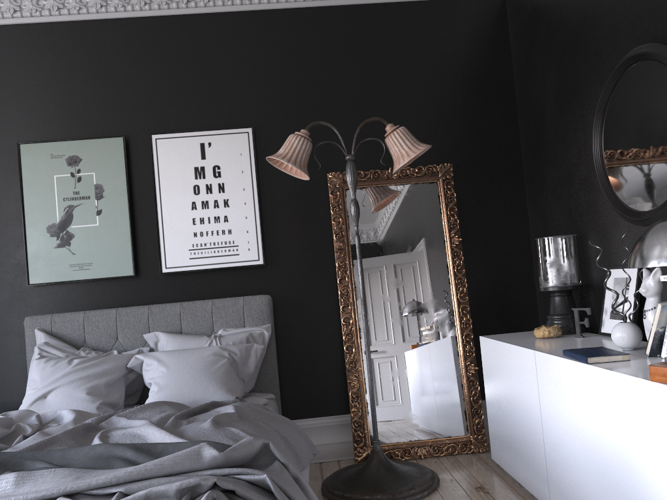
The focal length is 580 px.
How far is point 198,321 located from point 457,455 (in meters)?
2.13

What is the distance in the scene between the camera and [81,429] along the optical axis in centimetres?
283

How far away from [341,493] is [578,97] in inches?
113

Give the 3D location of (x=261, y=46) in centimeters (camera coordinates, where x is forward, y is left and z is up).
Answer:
(452, 56, 168)

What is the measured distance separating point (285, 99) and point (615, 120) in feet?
7.81

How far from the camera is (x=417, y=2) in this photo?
4.61 metres

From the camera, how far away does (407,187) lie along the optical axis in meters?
4.50

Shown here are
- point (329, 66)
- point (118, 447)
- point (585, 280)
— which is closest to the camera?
point (118, 447)

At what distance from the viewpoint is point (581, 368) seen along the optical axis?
255 centimetres

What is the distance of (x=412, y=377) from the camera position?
4305mm

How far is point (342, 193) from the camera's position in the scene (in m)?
4.44

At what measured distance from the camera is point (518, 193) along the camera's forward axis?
4.59 meters

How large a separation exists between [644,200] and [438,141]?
1.85 meters

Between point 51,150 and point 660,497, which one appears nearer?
point 660,497

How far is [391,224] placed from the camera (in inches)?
175

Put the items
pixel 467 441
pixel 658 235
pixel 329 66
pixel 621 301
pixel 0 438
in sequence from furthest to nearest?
pixel 329 66, pixel 467 441, pixel 621 301, pixel 0 438, pixel 658 235

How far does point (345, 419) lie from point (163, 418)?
1.68 m

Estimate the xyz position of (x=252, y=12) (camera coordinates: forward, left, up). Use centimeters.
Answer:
(452, 63, 195)

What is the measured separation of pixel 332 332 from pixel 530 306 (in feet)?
5.17

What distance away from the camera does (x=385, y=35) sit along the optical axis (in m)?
4.58

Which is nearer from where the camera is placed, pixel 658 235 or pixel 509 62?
pixel 658 235

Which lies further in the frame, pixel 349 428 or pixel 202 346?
pixel 349 428

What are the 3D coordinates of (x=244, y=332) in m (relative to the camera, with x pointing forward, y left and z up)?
(4.20, 0.65, -0.51)
